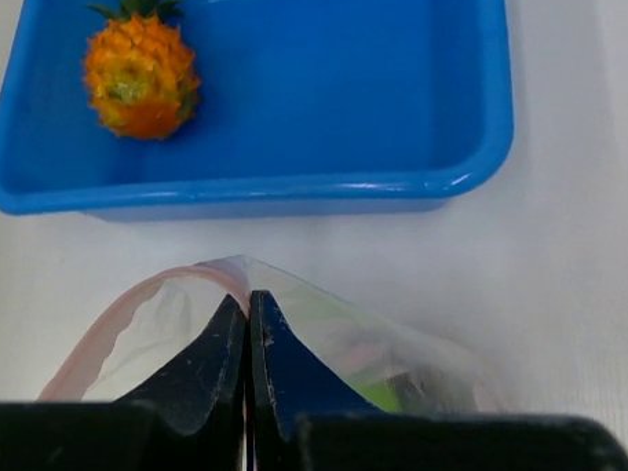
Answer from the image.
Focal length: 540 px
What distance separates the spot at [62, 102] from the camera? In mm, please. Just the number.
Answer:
473
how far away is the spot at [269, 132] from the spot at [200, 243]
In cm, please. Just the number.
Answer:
12.1
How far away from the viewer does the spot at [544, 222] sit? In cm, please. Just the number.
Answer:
42.5
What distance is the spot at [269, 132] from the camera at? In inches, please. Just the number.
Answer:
19.8
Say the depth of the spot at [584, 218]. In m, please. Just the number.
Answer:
0.420
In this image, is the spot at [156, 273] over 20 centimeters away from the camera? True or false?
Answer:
True
